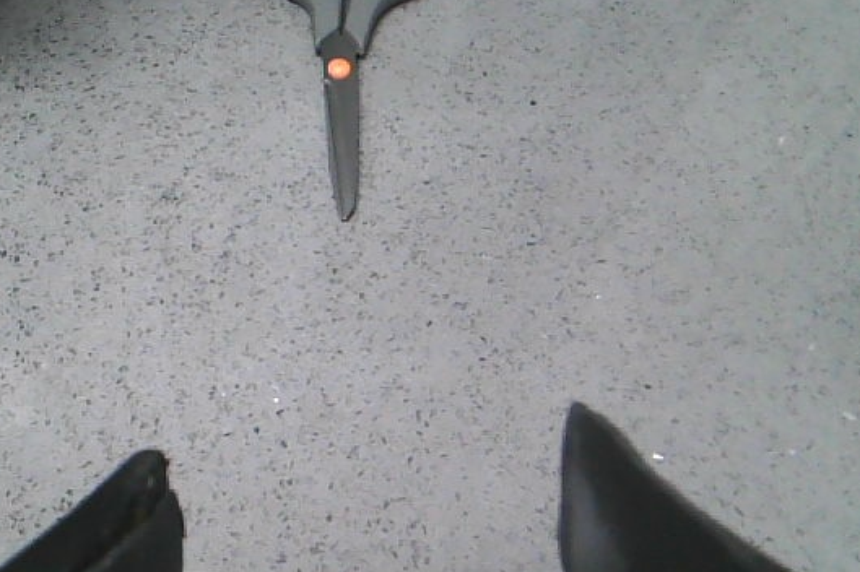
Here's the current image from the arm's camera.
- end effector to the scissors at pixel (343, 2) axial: 30.7 cm
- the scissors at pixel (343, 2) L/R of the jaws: left
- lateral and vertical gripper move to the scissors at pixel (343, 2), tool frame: left 1.3 cm, up 6.2 cm
